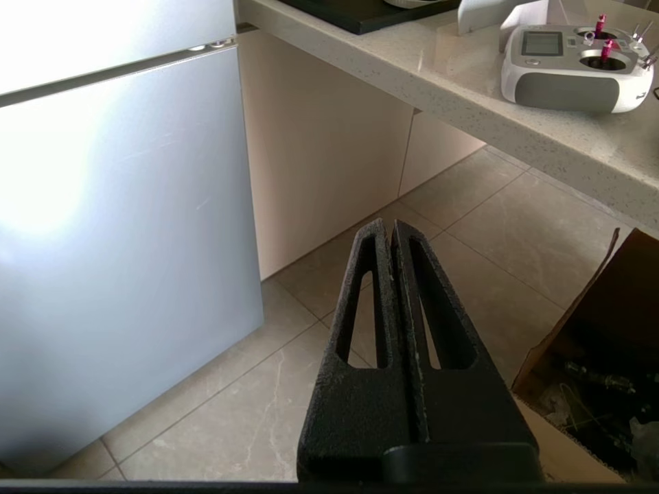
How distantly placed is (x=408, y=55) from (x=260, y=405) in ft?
2.651

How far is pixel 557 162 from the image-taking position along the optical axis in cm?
42.3

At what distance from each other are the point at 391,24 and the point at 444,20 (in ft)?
0.275

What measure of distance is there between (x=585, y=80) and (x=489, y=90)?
0.314ft

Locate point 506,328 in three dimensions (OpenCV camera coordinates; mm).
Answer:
(485, 224, 1182)

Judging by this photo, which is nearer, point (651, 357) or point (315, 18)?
point (315, 18)

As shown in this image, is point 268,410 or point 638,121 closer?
point 638,121

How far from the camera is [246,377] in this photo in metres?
1.064

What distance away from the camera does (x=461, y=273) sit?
131.3cm

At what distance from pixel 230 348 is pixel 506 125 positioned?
0.884 meters

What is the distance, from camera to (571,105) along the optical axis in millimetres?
434

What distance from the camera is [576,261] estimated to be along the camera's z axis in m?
1.334

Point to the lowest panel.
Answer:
(69, 241)

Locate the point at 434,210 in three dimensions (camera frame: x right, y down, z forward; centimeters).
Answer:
(35.7, -12.3, 149.4)

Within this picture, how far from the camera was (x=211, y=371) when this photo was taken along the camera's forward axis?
107.7 cm

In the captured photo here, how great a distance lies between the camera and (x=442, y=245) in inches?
54.58

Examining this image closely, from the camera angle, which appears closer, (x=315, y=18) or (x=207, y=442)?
(x=315, y=18)

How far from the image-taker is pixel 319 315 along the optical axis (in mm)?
1179
